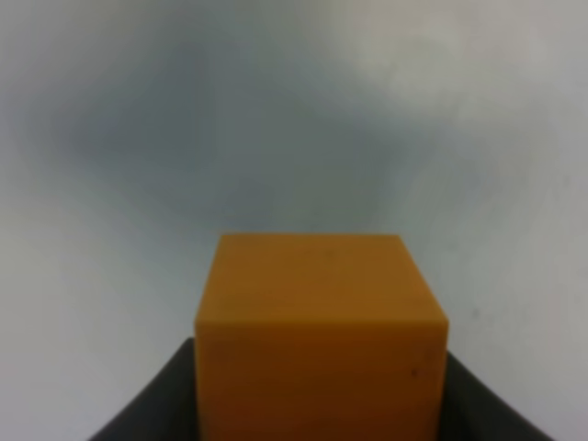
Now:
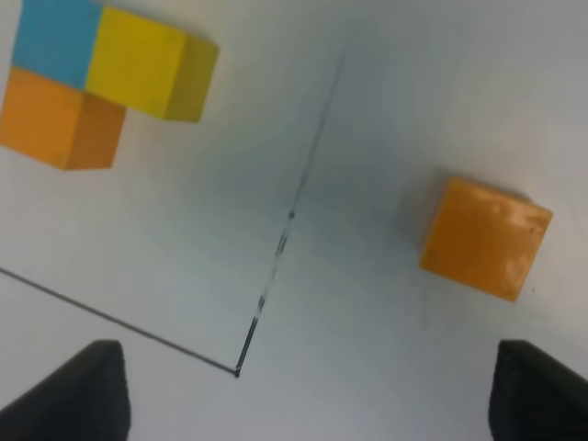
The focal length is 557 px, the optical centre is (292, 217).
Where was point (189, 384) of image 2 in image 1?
out of view
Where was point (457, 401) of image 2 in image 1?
[334, 154]
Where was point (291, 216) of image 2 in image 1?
out of view
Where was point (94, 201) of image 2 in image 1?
out of view
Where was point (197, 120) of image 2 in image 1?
out of view
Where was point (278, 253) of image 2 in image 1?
out of view
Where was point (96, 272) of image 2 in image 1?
out of view
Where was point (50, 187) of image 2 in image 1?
out of view
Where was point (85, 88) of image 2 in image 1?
out of view
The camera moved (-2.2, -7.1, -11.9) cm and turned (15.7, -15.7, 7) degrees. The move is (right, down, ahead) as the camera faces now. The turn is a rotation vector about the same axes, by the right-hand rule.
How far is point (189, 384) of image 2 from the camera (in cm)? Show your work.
In image 1: out of view, so can't triangulate
Depth ≈ 33.5 cm
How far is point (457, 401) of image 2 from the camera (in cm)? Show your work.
In image 1: (334, 154)
Lens distortion: small
Corrected for the turn = (334, 154) rotated by (-15.7, 15.7, -7) degrees = (497, 294)
Disparity in y = 294 - 401 = -107 px
Pixels from centre = 294 - 217 = 77 px
Depth = (focal length · move down - pixels from centre · move ahead) / disparity = (557 · (-7.1) - 77 · (-11.9)) / (-107) = (-3954.7 - (-916.3)) / (-107) = -3038.4 / (-107) = 28.4 cm
